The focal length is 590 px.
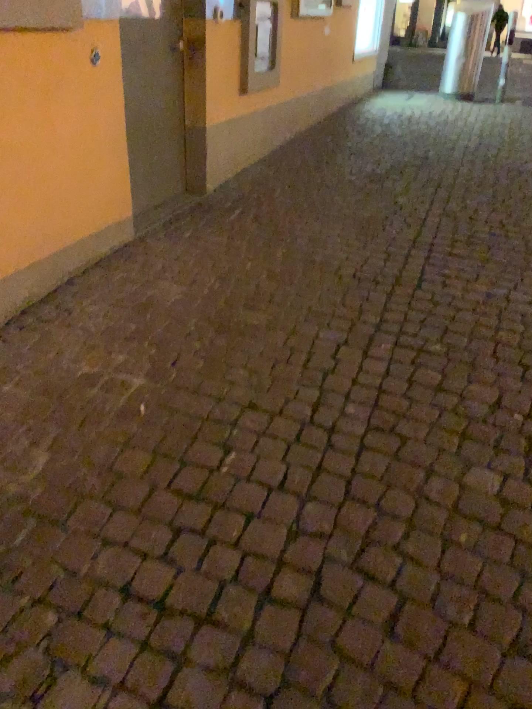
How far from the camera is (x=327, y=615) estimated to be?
1.39 m

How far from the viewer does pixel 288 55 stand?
475 centimetres

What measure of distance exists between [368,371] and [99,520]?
116cm

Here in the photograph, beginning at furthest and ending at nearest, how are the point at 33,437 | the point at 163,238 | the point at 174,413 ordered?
the point at 163,238 > the point at 174,413 > the point at 33,437

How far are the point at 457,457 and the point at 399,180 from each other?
11.1 feet

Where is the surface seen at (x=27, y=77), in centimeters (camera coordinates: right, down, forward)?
(-92, -104, 227)

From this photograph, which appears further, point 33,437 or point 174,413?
point 174,413

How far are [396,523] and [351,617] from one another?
0.33 metres

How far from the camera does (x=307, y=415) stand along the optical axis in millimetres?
2041

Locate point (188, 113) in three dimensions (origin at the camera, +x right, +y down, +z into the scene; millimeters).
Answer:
(-486, -1482, 3736)

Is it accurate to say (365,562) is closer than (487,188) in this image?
Yes

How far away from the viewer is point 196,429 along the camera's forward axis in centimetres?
195

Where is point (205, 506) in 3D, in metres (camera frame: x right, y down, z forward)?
(-0.17, 0.45, 1.67)

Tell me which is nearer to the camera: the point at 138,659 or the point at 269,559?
the point at 138,659

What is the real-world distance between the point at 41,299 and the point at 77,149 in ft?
2.28

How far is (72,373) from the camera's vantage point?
217cm

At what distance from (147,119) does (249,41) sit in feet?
3.97

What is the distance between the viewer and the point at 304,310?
2.70 meters

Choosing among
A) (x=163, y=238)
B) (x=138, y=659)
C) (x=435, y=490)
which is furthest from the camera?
(x=163, y=238)

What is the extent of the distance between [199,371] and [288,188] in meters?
2.52

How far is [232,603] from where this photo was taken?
1406mm

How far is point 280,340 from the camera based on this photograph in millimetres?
2453

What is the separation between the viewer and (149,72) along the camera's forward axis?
3.32 metres
